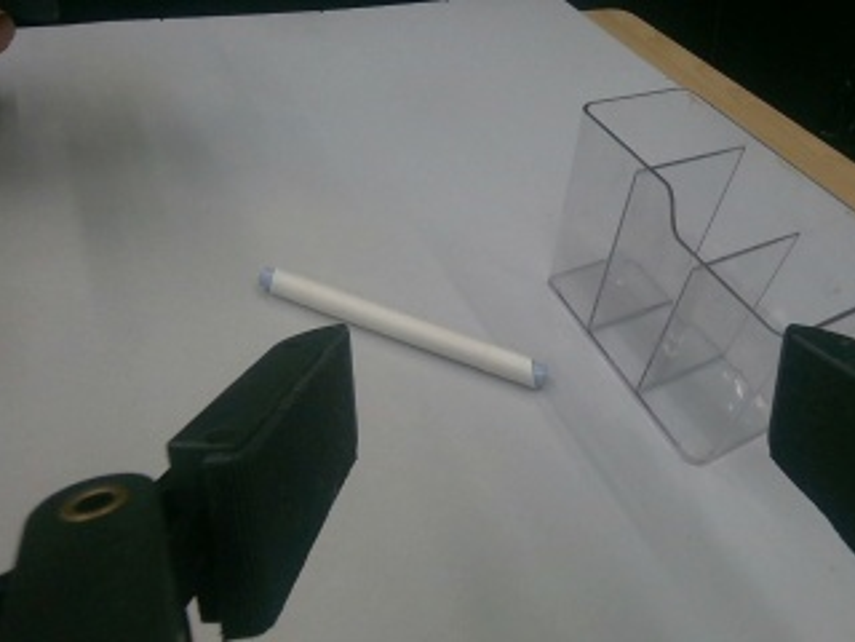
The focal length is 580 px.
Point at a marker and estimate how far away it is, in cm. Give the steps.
Pixel: (399, 327)
Endpoints: (259, 276), (546, 379)
Size in the image = √((546 - 259)² + (379 - 276)²) = 305 px
Real size ≈ 14.7 cm
Depth = focal length · real size / size in the image = 580 · 14.7 / 305 = 28.0 cm
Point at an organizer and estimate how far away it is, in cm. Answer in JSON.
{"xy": [709, 268], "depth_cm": 20.6}
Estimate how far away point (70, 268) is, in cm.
28.0
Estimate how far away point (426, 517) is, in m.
0.221
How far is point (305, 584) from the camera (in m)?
0.199
